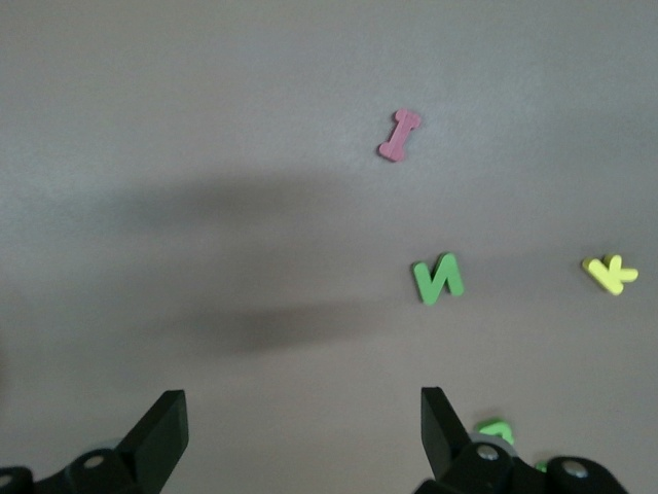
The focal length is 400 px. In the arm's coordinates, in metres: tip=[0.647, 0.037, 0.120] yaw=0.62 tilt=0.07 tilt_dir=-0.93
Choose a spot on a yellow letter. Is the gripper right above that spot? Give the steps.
Yellow letter: at (610, 274)
Going straight down, the gripper lands at: (313, 299)
Error right in the image ≈ 0.209 m
Error up in the image ≈ 0.017 m
Image right, in the arm's axes = (cos(yaw), sin(yaw)) = (cos(0.62), sin(0.62)) = (0.814, 0.581)
Image up, in the arm's axes = (-sin(yaw), cos(yaw)) = (-0.581, 0.814)
Move = error right * image right + error up * image up = 0.209 * (0.814, 0.581) + 0.017 * (-0.581, 0.814) = (0.160, 0.135) m
Target = tip + move = (0.647, 0.037) + (0.160, 0.135) = (0.807, 0.172) m
Distance to move = sqrt(0.160^2 + 0.135^2) = 0.209 m
Lined up (within 0.02 m)? 0.209 >= 0.02, so no
